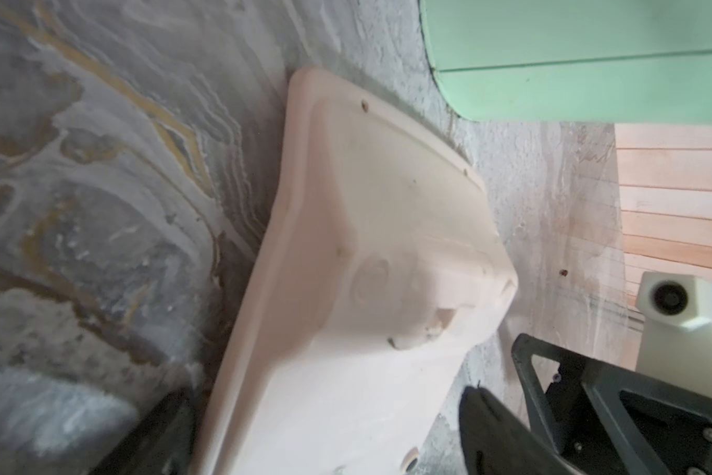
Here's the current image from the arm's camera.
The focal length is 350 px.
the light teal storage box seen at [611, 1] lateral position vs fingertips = right: 7.5 centimetres
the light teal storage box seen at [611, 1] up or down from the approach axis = up
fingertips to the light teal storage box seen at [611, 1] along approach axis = 4.1 centimetres
